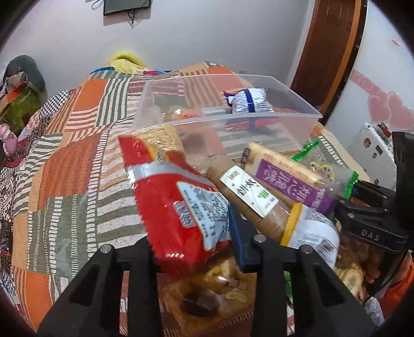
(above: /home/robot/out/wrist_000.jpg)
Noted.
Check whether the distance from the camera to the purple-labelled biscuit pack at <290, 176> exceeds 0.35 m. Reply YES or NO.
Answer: NO
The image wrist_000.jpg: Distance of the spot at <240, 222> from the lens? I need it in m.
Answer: about 0.095 m
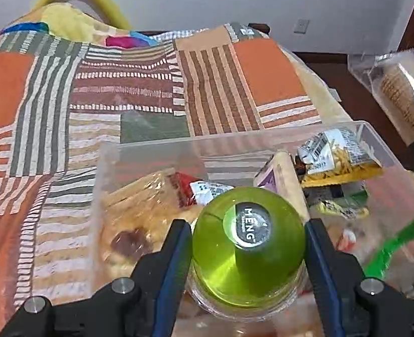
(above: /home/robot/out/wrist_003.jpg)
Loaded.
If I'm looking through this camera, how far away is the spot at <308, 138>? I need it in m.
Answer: about 0.273 m
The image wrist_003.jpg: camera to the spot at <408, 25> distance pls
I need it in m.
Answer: about 1.689 m
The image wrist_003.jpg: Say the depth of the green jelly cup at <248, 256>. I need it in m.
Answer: about 0.099 m
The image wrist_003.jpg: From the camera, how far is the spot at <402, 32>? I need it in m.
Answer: about 1.749 m
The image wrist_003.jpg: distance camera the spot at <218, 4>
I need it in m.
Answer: about 1.438 m
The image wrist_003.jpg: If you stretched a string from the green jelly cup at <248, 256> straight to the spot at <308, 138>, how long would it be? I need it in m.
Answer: about 0.199 m
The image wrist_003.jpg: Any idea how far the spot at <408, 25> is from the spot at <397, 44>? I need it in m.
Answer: about 0.181 m
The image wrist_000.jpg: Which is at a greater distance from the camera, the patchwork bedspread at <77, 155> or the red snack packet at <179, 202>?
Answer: the patchwork bedspread
